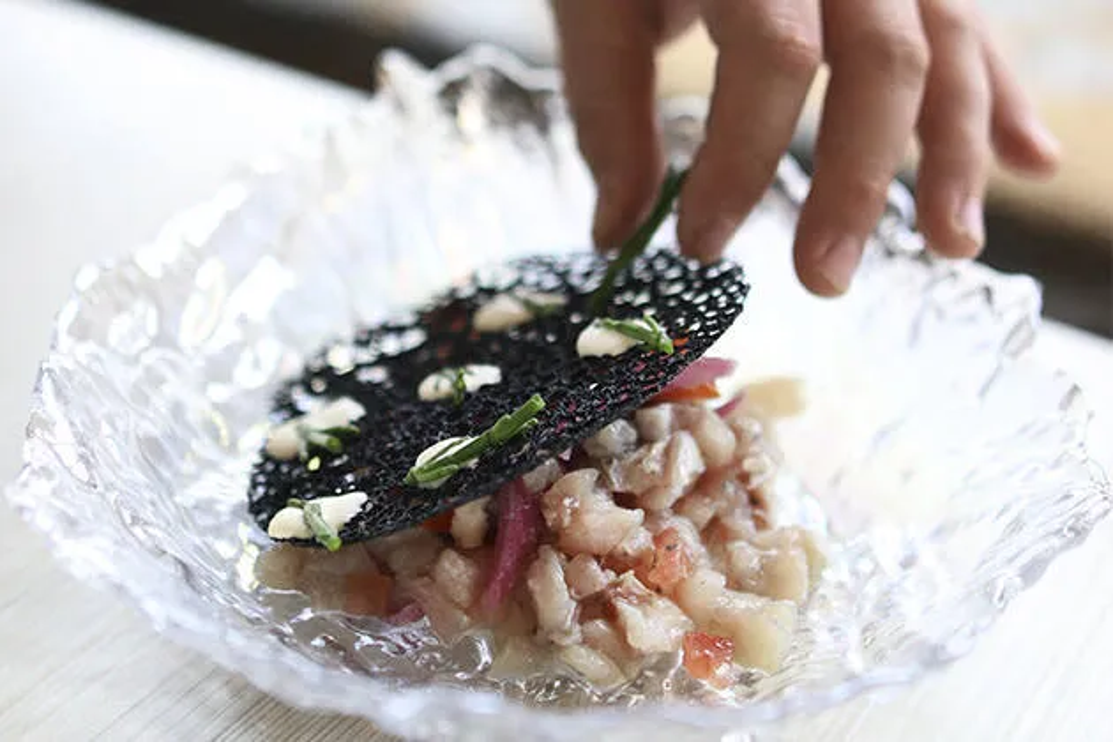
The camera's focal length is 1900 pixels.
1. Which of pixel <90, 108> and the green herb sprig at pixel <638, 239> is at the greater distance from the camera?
pixel <90, 108>
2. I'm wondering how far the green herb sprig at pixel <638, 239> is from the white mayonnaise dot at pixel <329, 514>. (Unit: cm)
9.8 centimeters
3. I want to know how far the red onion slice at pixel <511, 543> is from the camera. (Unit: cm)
35.2 centimeters
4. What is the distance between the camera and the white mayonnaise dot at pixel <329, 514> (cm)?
35.1 centimeters
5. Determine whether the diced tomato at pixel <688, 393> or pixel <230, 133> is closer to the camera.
the diced tomato at pixel <688, 393>
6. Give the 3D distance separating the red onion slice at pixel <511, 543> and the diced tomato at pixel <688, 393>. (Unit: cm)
5.5 centimeters
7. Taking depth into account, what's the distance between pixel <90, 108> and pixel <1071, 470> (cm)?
31.5 centimeters
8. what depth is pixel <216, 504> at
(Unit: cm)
38.0 centimeters
